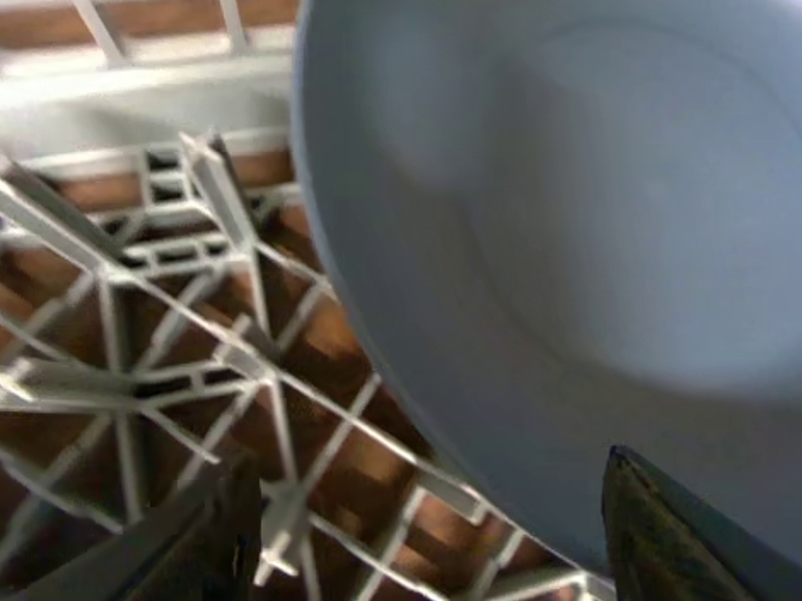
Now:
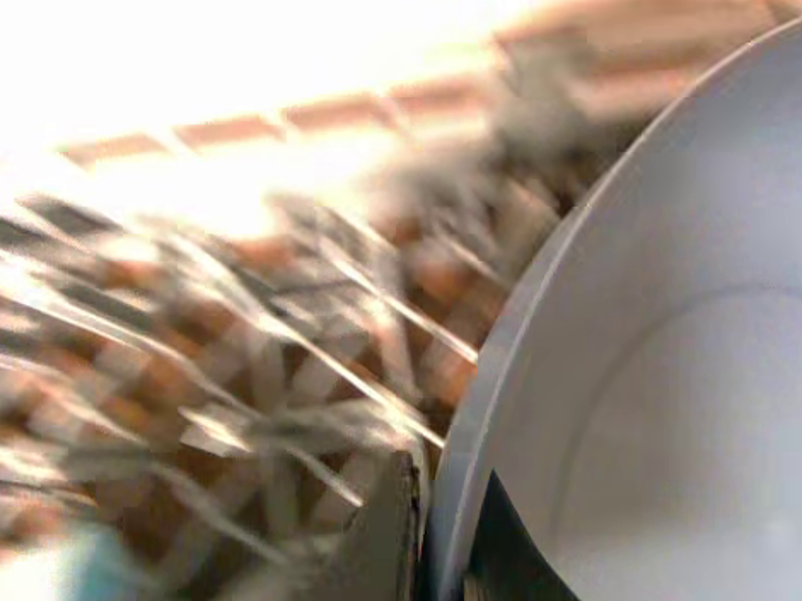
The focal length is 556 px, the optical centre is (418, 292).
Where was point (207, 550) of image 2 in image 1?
[38, 526]
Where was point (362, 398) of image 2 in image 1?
[219, 347]
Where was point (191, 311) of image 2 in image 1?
[10, 256]
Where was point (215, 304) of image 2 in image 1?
[40, 248]
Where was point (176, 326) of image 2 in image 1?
out of view
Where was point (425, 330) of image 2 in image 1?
[289, 270]
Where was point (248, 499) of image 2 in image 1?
[87, 465]
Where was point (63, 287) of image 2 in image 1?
out of view
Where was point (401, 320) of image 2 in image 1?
[262, 260]
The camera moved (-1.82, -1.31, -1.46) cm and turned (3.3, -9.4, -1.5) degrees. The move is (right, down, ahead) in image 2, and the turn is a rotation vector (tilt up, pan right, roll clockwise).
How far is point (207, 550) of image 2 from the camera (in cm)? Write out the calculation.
Match in image 1: (38, 526)
Lens distortion: small
With the camera's turn undone = (38, 526) rotated by (-3.3, 9.4, 1.5) degrees = (146, 533)
Disparity in x = 146 − 207 = -61 px
Pixels from centre = 146 − 418 = -272 px
Depth = (focal length × move right − pixels from centre × move ahead) / disparity = (556 × (-1.82) − (-272) × (-1.46)) / (-61) = (-1011.92 − 397.12) / (-61) = -1409.04 / (-61) = 23.1 cm
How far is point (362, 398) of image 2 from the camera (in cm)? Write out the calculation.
Match in image 1: (219, 347)
Lens distortion: small
With the camera's turn undone = (219, 347) rotated by (-3.3, 9.4, 1.5) degrees = (314, 373)
Disparity in x = 314 − 362 = -48 px
Pixels from centre = 314 − 418 = -104 px
Depth = (focal length × move right − pixels from centre × move ahead) / disparity = (556 × (-1.82) − (-104) × (-1.46)) / (-48) = (-1011.92 − 151.84) / (-48) = -1163.76 / (-48) = 24.2 cm
